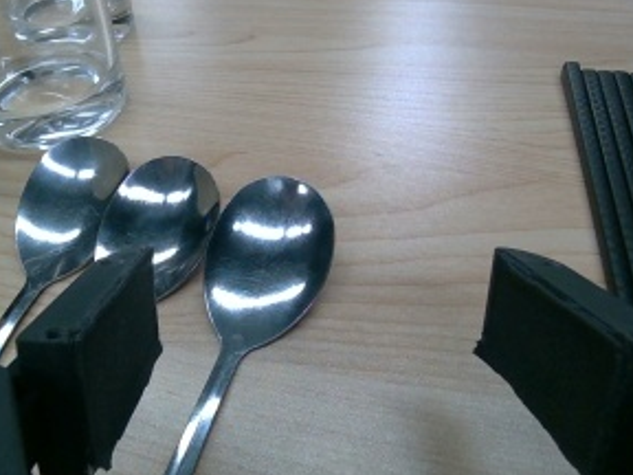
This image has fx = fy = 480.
- Depth comparison between the spot at [460, 227] and the spot at [493, 113]: which is farther?
- the spot at [493, 113]
- Along the viewing direction, how far away is the spot at [442, 381]? No need to be exact.
- 124mm
- I need to know: is the spot at [91, 36] over 100mm from the camera?
- yes
